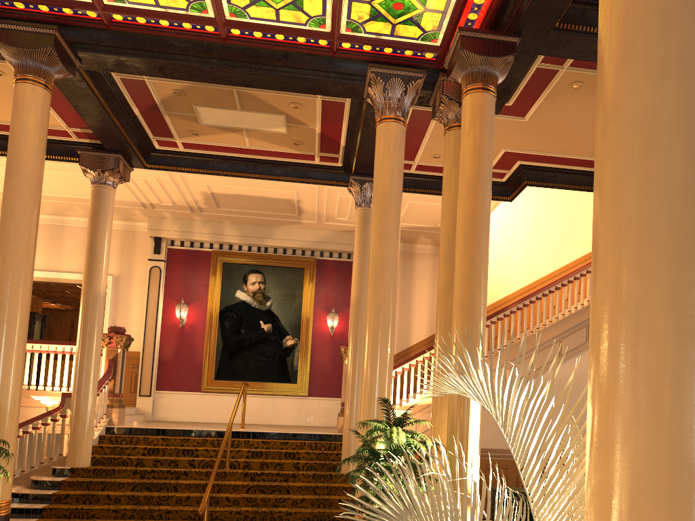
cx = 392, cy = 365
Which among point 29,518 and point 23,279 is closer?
point 23,279

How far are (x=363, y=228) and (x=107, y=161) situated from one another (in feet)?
13.7

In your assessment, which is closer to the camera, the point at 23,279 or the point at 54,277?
the point at 23,279

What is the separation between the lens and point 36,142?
20.7 feet

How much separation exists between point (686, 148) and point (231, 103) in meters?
8.42

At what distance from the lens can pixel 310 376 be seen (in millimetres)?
14533

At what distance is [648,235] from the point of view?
3.59ft

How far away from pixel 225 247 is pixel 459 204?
32.0 feet

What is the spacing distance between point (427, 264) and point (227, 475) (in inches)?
325

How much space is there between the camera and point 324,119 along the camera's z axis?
8.64 meters

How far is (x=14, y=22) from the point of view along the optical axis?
242 inches

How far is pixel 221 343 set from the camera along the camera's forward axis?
14.3 m

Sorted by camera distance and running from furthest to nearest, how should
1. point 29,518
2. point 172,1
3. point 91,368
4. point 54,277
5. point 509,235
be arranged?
point 509,235
point 54,277
point 91,368
point 29,518
point 172,1

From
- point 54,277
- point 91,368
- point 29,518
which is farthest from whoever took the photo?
point 54,277

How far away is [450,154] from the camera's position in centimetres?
694

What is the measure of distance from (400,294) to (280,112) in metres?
7.21

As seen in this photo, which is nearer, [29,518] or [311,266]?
[29,518]

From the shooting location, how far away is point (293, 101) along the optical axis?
8.15 meters

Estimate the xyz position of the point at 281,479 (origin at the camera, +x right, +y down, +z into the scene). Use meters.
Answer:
(-1.77, 1.82, 9.42)

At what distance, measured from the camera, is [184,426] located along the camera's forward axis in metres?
11.4

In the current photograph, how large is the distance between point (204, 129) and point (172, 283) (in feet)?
19.3

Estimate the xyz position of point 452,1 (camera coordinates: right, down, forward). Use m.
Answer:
(0.54, -3.71, 6.02)

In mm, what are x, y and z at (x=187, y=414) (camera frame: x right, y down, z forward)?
(-4896, 1157, 14048)
